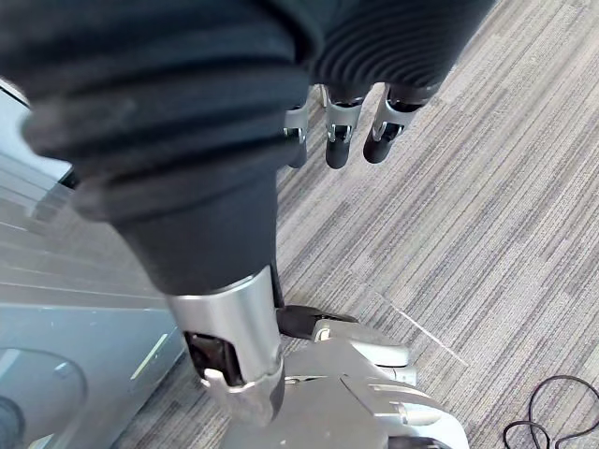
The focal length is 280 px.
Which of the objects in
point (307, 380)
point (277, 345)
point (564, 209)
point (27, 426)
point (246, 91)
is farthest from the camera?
point (564, 209)

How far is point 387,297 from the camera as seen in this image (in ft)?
1.985

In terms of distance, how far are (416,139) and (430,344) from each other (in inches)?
18.58

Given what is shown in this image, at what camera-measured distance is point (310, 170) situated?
2.324ft

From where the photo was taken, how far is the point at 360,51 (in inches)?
2.41

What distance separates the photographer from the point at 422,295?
0.598m

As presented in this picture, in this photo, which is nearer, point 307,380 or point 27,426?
point 307,380

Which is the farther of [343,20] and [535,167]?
[535,167]

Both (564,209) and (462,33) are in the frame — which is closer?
(462,33)

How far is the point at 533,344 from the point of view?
0.547 meters

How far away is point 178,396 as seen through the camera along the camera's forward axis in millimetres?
611

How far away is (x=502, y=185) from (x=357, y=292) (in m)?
0.406

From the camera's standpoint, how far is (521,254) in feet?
1.939

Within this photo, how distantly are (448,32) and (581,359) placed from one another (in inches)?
30.05

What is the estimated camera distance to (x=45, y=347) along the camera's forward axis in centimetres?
29.3

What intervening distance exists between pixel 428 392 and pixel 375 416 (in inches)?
20.55

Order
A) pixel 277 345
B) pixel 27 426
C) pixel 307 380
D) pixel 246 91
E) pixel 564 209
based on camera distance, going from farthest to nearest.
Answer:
1. pixel 564 209
2. pixel 27 426
3. pixel 307 380
4. pixel 277 345
5. pixel 246 91

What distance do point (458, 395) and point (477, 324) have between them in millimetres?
144

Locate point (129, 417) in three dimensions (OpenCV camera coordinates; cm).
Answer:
(-33.6, 38.2, 58.1)

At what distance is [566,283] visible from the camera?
1.853 feet

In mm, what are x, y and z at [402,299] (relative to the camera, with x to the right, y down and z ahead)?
(238, 140, 600)

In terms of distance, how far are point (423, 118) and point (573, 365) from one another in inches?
23.98

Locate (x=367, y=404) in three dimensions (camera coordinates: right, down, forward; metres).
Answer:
(0.040, 0.089, 0.146)
